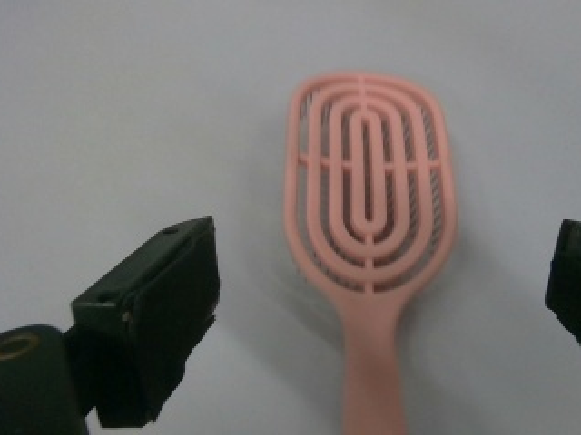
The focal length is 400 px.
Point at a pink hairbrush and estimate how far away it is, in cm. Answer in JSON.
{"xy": [367, 178], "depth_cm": 17.5}
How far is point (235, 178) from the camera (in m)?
0.200
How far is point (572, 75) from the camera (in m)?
0.243
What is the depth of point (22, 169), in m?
0.193
